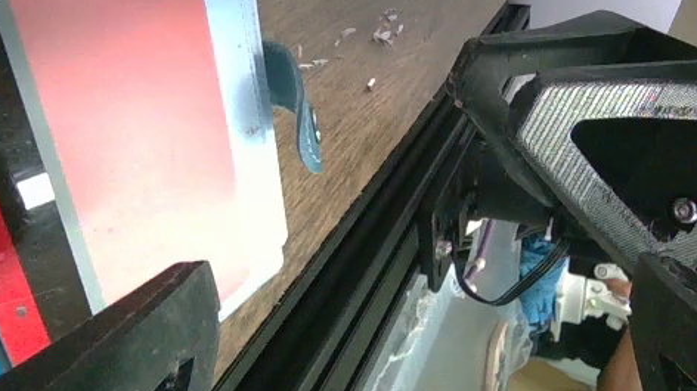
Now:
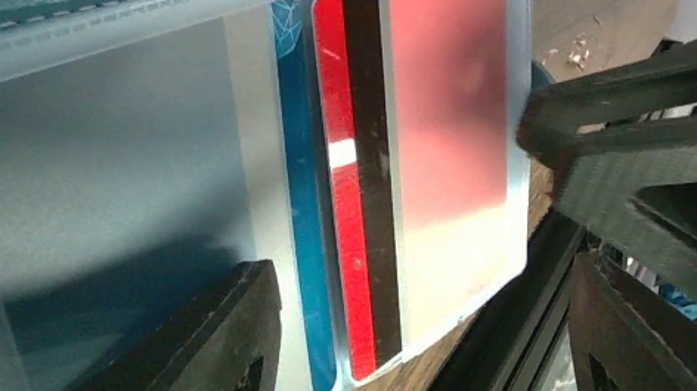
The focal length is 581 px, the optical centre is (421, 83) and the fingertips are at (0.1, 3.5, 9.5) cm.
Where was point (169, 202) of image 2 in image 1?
out of view
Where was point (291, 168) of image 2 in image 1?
out of view
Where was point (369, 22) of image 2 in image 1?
out of view
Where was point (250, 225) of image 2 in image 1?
out of view
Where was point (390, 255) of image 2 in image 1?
[73, 289]
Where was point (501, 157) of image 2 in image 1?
[224, 153]
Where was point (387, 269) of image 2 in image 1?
[73, 306]
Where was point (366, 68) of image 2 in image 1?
out of view
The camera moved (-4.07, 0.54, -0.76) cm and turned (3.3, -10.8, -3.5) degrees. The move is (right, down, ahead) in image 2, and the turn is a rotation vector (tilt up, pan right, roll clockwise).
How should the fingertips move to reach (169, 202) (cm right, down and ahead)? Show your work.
In image 1: out of view, so can't triangulate
Depth by eye ≈ 7.9 cm
Right of the camera = (x − centre x) × depth ÷ focal length = (169 − 421) × 7.9 ÷ 581 = -3.4 cm
Down from the camera = (y − centre y) × depth ÷ focal length = (202 − 83) × 7.9 ÷ 581 = 1.6 cm
From the fingertips = (right, down, depth) − fingertips = (-3.4, 1.6, 7.9) − (0.1, 3.5, 9.5) = (-3.5, -1.9, -1.6) cm
Between the fingers? no
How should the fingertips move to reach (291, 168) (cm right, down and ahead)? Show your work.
In image 1: out of view, so can't triangulate
Depth by eye ≈ 10.0 cm
Right of the camera = (x − centre x) × depth ÷ focal length = (291 − 421) × 10.0 ÷ 581 = -2.2 cm
Down from the camera = (y − centre y) × depth ÷ focal length = (168 − 83) × 10.0 ÷ 581 = 1.5 cm
From the fingertips = (right, down, depth) − fingertips = (-2.2, 1.5, 10.0) − (0.1, 3.5, 9.5) = (-2.3, -2.0, 0.5) cm
Between the fingers? maybe
